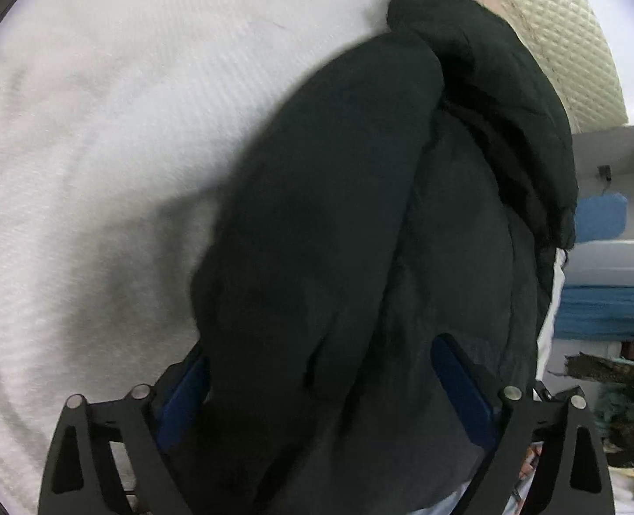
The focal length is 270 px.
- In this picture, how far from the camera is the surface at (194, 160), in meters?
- 0.115 meters
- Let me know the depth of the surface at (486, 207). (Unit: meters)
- 0.171 meters
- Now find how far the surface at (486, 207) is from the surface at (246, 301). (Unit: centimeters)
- 18.0 centimeters
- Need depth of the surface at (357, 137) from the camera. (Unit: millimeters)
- 103 millimeters
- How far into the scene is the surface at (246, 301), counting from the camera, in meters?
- 0.090 meters
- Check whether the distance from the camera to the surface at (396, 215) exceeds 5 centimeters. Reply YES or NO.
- YES
